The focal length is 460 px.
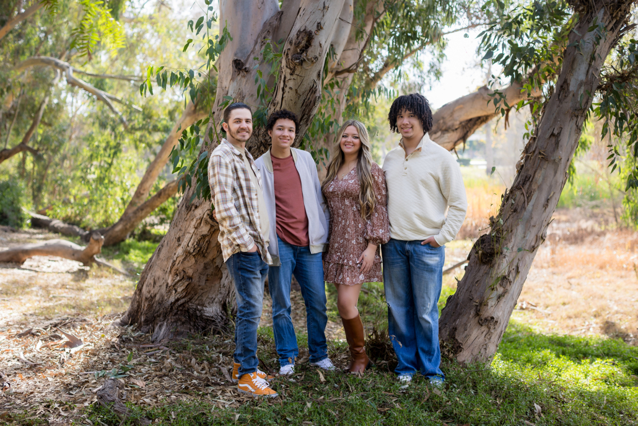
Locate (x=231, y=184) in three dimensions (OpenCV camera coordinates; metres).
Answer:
(-0.54, -0.18, 2.83)

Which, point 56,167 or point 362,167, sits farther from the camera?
point 56,167

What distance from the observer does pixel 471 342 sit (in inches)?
140

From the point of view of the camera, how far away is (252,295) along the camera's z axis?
114 inches

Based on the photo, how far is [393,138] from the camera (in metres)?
19.4

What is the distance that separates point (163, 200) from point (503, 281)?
261 inches

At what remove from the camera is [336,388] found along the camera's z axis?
9.96 feet

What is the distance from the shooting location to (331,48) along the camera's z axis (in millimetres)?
4062

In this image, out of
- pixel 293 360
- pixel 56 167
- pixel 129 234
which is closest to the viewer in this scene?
pixel 293 360

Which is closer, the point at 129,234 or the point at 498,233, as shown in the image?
the point at 498,233

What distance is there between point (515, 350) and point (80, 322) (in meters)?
4.35

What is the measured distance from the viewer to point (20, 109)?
12445 mm

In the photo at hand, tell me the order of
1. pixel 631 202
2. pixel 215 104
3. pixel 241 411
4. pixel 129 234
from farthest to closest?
pixel 129 234 > pixel 631 202 > pixel 215 104 > pixel 241 411

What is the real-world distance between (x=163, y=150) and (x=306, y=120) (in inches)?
218

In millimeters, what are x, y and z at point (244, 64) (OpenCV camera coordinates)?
(-611, -1213, 3766)

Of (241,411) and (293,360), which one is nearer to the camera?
(241,411)

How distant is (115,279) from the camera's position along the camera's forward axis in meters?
6.91

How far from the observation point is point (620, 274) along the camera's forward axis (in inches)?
332

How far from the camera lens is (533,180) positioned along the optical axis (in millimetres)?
3512

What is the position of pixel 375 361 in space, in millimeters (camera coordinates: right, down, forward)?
(427, 1116, 3467)

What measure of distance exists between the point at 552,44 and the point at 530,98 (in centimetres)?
65

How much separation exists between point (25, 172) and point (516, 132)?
18.1 m

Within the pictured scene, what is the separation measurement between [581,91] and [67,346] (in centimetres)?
441
